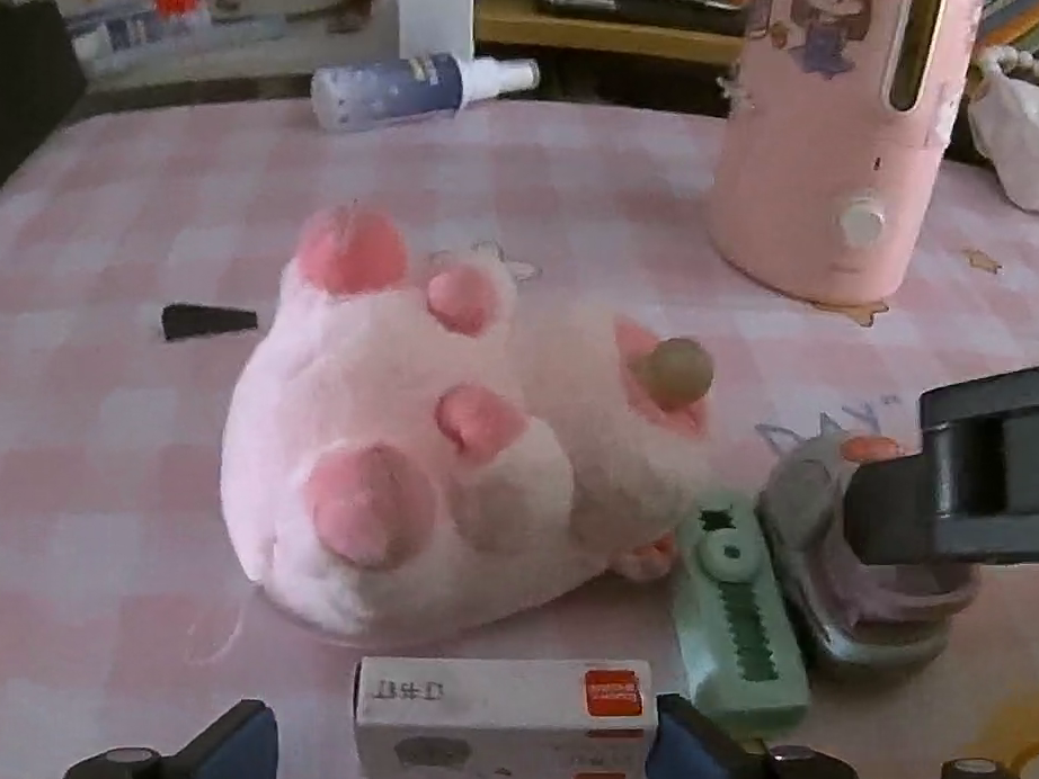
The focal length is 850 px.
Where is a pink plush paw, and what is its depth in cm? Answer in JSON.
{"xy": [453, 467], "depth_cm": 15.0}
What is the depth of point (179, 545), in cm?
21.1
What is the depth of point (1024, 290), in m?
0.33
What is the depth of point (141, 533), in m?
0.21
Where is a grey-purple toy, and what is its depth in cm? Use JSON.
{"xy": [859, 569], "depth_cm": 16.5}
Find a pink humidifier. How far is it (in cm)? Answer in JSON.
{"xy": [859, 84], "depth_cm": 23.2}
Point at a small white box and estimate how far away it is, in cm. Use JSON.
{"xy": [504, 726], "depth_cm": 14.8}
